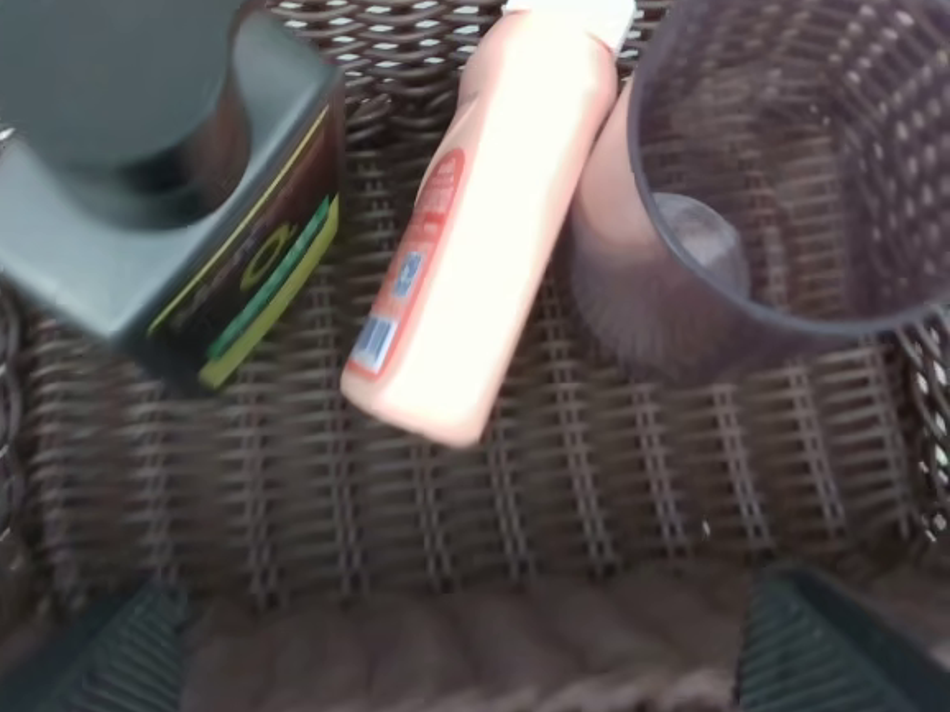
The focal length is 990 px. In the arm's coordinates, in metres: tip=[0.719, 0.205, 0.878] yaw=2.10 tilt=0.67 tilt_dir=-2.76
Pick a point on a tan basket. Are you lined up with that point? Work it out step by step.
Tan basket: pixel (268, 500)
Going straight down, the gripper lands at: (398, 614)
Gap right in the picture ≈ -0.028 m
Gap up in the picture ≈ 0.027 m
Picture right, in the arm's axes = (cos(yaw), sin(yaw)) = (cos(2.10), sin(2.10)) = (-0.505, 0.863)
Picture up, in the arm's axes = (-sin(yaw), cos(yaw)) = (-0.863, -0.505)
Move = gap right × picture right + gap up × picture up = -0.028 × (-0.505, 0.863) + 0.027 × (-0.863, -0.505) = (-0.009, -0.038) m
Target = tip + move = (0.719, 0.205) + (-0.009, -0.038) = (0.710, 0.167) m
Distance to move = √((-0.009)² + (-0.038)²) = 0.039 m
Lined up (within 0.02 m)? 0.039 ≥ 0.02, so no
